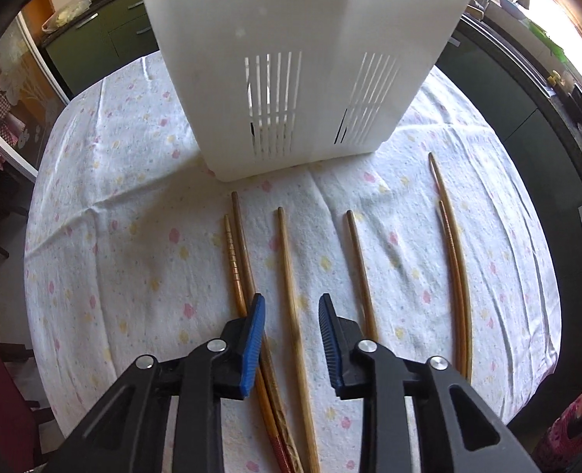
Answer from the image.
- From the camera, how far is the spot at (400,338), in cm? Just the number.
= 13.3
- From the camera, how far is the spot at (107,315), in cm? Just the number.
= 12.4
- From the camera, how far is the spot at (256,141), in cm? Just the number.
= 12.4
- From the camera, how far is the spot at (361,409), in cm? Just the number.
= 11.7
- From the camera, how far is the spot at (431,301), in cm? Just the number.
= 14.1
- From the camera, how far is the spot at (308,117), in cm? Just the number.
= 11.7
- Any idea how far the spot at (107,315) is from the spot at (400,338), in cm? Just the number.
= 20.0
- Measure how far the spot at (361,409) and the spot at (308,117) are from each other. Give it in cm. Just the number.
= 17.7
